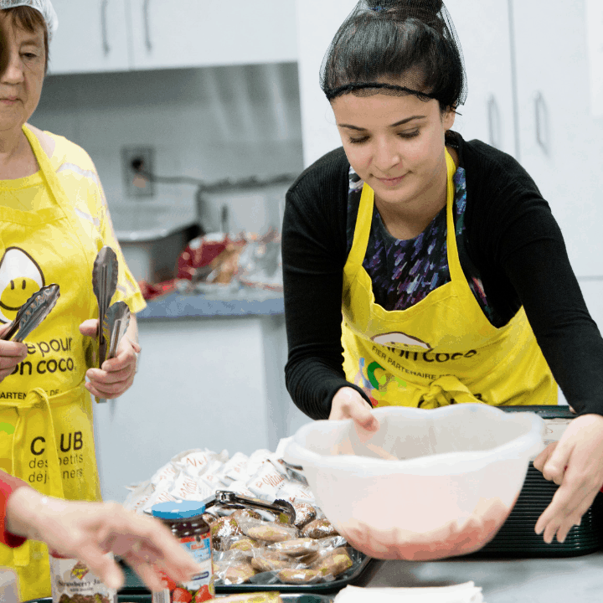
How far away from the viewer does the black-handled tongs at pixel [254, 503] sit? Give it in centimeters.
Approximately 205.9 centimeters.

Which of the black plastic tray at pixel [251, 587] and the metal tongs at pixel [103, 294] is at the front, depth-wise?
I'd say the black plastic tray.

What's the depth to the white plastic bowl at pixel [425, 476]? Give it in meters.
It's about 1.579 meters away.

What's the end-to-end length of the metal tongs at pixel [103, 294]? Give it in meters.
Roughly 0.263 meters at its longest.

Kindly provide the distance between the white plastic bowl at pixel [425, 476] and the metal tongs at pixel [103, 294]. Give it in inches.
I get 31.4 inches.

